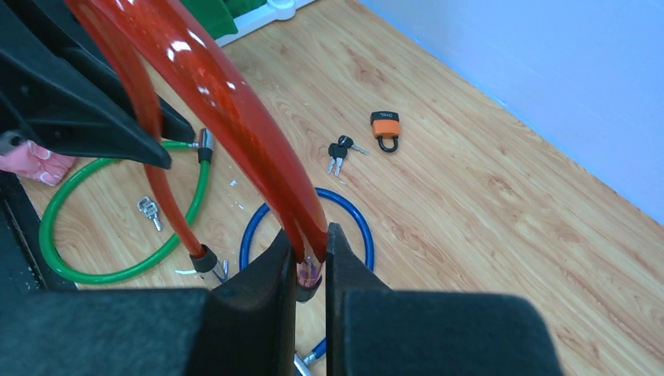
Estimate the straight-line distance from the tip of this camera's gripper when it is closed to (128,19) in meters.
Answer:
0.103

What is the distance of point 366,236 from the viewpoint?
460 millimetres

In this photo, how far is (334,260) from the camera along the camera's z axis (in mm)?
97

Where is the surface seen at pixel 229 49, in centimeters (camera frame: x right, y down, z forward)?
(-18.6, -25.6, 62.9)

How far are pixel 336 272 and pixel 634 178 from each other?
654 mm

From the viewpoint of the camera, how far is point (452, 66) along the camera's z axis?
2.191ft

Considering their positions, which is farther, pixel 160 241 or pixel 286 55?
pixel 286 55

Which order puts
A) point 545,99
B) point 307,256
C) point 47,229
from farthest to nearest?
1. point 545,99
2. point 47,229
3. point 307,256

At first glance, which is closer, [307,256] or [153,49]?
[153,49]

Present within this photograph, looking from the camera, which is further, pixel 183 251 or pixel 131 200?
pixel 131 200

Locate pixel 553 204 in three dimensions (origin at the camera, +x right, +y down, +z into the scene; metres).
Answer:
(0.356, 0.029, 0.531)

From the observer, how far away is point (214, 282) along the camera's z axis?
41.0 centimetres

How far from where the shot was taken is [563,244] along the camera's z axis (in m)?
0.494

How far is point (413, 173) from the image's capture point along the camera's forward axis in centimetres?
53.2

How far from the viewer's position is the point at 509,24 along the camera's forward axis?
54.8 centimetres

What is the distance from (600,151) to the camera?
0.545 meters

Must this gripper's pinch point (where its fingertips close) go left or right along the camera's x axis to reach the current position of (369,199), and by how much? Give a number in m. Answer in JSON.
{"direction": "right", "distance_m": 0.067}

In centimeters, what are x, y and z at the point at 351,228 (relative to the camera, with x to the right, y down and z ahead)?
(3.2, 5.9, 47.4)

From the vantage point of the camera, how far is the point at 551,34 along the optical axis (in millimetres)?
511

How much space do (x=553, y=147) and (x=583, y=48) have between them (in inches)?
6.73

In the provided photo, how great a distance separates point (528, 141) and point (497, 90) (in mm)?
111

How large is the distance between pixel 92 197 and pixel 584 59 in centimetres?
73.3

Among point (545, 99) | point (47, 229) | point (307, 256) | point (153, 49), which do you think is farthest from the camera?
point (545, 99)

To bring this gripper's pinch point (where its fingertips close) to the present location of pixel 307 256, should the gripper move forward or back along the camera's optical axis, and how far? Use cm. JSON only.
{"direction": "back", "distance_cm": 4.6}

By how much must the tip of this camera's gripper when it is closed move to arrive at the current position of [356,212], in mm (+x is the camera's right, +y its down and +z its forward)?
(45, 18, 327)

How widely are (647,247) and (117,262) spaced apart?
2.474 feet

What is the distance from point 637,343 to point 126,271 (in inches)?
25.64
